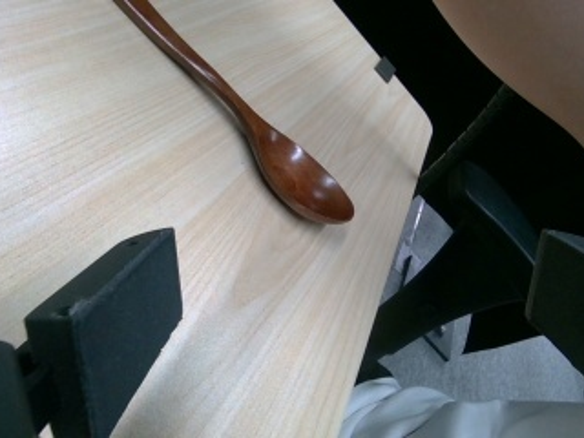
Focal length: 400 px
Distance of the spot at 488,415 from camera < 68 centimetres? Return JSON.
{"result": true}

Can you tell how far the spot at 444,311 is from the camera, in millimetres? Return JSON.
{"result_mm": 420}

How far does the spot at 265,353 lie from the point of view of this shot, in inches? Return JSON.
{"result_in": 6.3}

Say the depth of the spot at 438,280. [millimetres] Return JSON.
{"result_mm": 407}

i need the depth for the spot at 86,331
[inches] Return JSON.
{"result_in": 2.5}

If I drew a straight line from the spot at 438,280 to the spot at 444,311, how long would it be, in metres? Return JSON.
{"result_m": 0.039}

